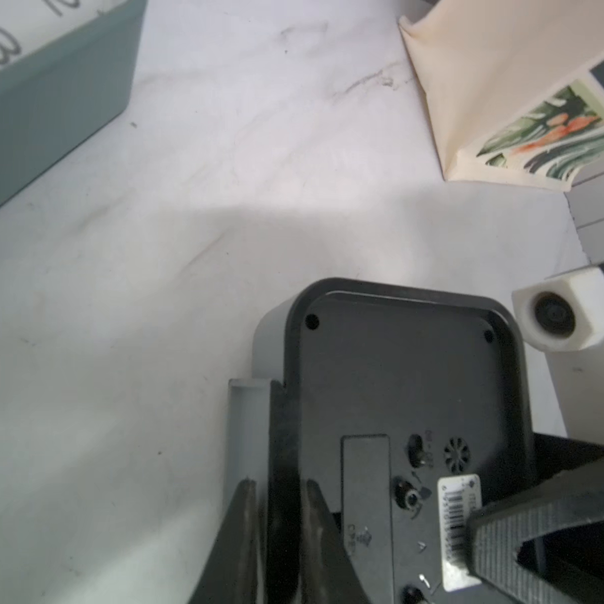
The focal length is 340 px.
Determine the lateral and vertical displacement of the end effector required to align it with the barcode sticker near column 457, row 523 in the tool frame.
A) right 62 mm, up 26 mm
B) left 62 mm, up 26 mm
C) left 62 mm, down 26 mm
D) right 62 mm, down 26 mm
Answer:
D)
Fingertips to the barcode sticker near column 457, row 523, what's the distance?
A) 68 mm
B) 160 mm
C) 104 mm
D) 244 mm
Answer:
A)
